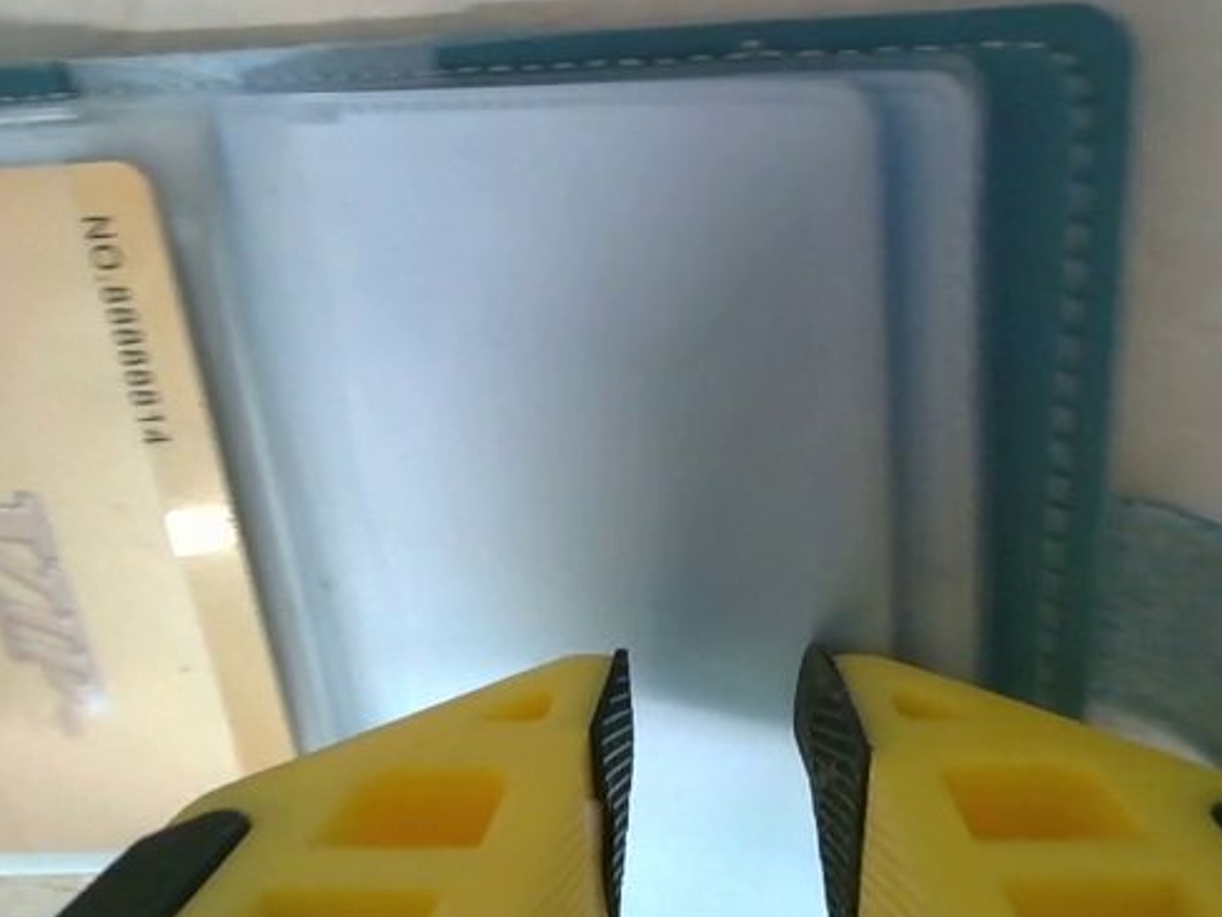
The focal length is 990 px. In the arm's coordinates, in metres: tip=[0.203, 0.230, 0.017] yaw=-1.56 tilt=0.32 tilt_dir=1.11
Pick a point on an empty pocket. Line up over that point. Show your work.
Empty pocket: pixel (569, 407)
Where the gripper would land: (744, 656)
Offset right in the picture ≈ -0.017 m
Offset up in the picture ≈ 0.026 m
Picture right, in the arm's axes = (cos(yaw), sin(yaw)) = (cos(-1.56), sin(-1.56)) = (0.011, -1.000)
Picture up, in the arm's axes = (-sin(yaw), cos(yaw)) = (1.000, 0.011)
Move = offset right × picture right + offset up × picture up = -0.017 × (0.011, -1.000) + 0.026 × (1.000, 0.011) = (0.026, 0.017) m
Goal = tip + move = (0.203, 0.230) + (0.026, 0.017) = (0.229, 0.247) m
Length of the move = √(0.026² + 0.017²) = 0.031 m
Lined up to begin with (within 0.02 m)? 0.031 ≥ 0.02, so no
